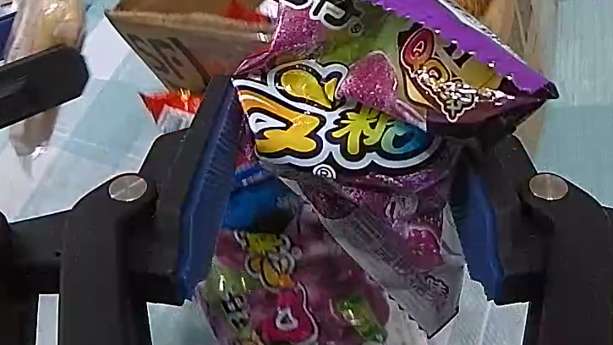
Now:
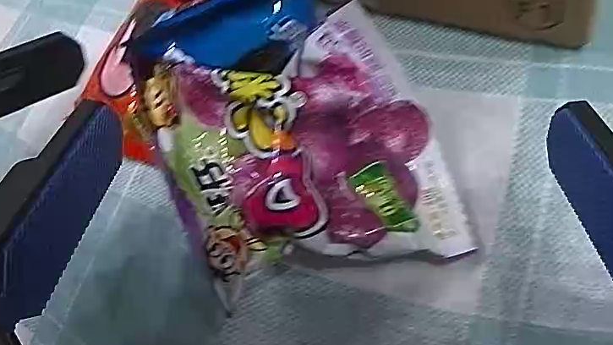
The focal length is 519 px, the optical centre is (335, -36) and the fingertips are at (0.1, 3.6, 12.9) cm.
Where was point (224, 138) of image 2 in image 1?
[244, 277]
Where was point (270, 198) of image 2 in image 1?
[278, 320]
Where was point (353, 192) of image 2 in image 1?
[338, 314]
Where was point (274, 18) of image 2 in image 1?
[278, 192]
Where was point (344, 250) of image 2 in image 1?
out of view
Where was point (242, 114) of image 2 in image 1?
[256, 262]
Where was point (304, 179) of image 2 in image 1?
[302, 307]
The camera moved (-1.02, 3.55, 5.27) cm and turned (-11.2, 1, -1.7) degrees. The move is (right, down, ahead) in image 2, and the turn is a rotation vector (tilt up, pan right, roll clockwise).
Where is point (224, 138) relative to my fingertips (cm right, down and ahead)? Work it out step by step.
Match in image 1: (244, 277)
Lens distortion: too large to triangulate
Estimated depth ≈ 13.7 cm
Right of the camera ≈ -3.1 cm
Down from the camera ≈ 4.9 cm
From the fingertips = (right, down, depth) − fingertips = (-3.1, 4.9, 13.7) − (0.1, 3.6, 12.9) = (-3.2, 1.3, 0.8) cm
Would the fingertips close on that exact spot? maybe
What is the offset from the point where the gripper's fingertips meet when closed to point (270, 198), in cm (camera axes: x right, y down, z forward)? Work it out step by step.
Match in image 1: (278, 320)
Lens distortion: too large to triangulate
Estimated depth ≈ 12.2 cm
Right of the camera ≈ -1.7 cm
Down from the camera ≈ 6.0 cm
From the fingertips = (right, down, depth) − fingertips = (-1.7, 6.0, 12.2) − (0.1, 3.6, 12.9) = (-1.8, 2.4, -0.7) cm
Would the fingertips close on that exact spot? no
